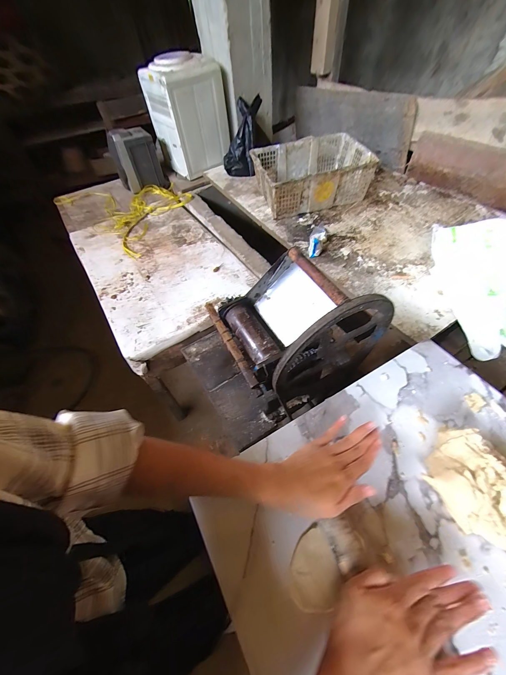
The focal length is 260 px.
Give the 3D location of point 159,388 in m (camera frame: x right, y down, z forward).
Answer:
(-0.369, 0.199, 1.010)

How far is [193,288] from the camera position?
97.6cm

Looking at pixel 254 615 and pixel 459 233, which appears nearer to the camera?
pixel 254 615

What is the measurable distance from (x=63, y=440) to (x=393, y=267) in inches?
39.92

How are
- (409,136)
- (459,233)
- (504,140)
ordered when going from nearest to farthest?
(459,233), (504,140), (409,136)

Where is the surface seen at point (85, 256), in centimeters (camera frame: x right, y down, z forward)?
(-73.6, -35.5, 113.0)

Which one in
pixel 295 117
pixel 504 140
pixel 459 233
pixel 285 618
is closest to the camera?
pixel 285 618

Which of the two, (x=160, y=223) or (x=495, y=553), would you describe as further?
(x=160, y=223)

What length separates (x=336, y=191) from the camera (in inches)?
43.56

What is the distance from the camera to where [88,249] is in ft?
3.86

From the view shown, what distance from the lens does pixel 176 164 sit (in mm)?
1539

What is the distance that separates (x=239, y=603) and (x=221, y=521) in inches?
3.24

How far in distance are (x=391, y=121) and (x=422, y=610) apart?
1.72 metres

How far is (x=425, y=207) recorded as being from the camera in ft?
3.65

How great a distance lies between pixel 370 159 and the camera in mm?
1071

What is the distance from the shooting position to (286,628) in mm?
282

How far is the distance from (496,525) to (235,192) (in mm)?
1432

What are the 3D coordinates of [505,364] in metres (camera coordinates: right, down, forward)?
(0.824, 0.089, 0.838)

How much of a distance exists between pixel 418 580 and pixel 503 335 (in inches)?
25.83

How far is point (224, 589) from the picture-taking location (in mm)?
308

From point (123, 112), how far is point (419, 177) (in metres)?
2.33

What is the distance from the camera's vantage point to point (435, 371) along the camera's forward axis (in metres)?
0.45
